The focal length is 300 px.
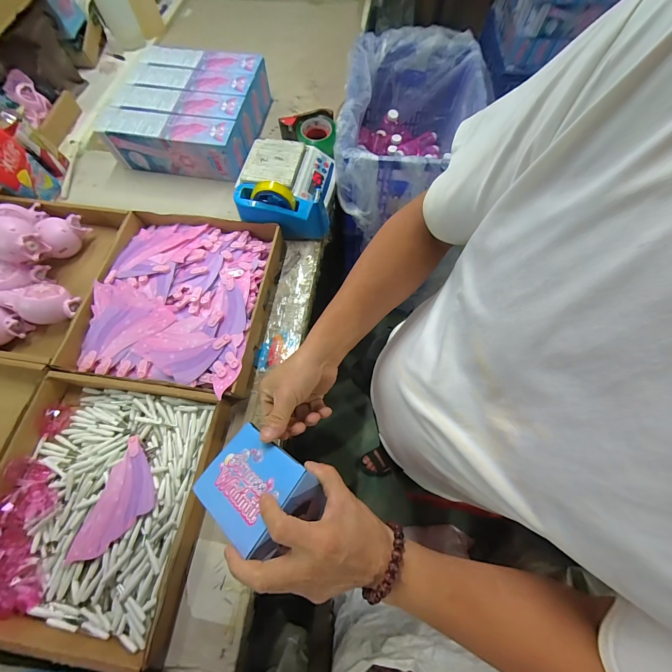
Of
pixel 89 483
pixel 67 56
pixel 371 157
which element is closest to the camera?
pixel 89 483

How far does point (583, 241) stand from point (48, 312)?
0.848 metres

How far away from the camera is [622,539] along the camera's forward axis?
0.568 feet

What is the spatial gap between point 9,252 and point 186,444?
52.7 centimetres

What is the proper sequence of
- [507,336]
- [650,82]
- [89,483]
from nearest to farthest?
[650,82]
[507,336]
[89,483]

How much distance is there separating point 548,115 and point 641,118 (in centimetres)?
5.2

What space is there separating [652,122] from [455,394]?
21.8 centimetres

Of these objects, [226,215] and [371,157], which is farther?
[226,215]

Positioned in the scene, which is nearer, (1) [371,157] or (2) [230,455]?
(2) [230,455]

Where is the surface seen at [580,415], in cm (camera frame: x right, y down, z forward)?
(14.7, 4.8, 18.2)

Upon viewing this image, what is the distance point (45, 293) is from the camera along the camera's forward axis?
1.971 ft

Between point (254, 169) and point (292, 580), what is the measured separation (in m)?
0.774

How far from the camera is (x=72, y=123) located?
2.821ft

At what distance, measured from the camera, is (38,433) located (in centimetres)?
55.5

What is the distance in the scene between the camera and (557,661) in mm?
241

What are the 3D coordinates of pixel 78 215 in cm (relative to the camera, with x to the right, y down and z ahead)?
(-60.5, -28.4, 70.9)

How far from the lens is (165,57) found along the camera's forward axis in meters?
0.814

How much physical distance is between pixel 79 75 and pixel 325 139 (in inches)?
32.75

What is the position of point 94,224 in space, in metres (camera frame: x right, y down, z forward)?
(-0.585, -0.270, 0.731)

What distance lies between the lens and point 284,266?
2.297 ft

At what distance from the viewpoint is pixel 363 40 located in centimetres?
84.3

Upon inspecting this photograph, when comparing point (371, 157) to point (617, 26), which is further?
point (371, 157)

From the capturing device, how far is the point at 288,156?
28.53 inches
